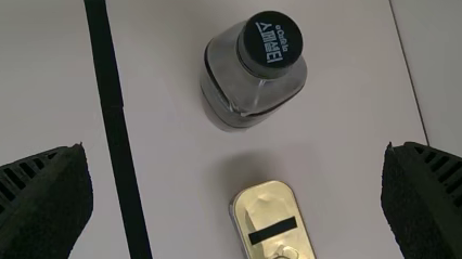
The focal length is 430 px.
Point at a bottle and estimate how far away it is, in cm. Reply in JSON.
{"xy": [256, 69], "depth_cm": 26.3}
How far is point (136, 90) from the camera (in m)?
0.399
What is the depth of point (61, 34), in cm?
39.2
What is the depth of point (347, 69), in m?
0.453
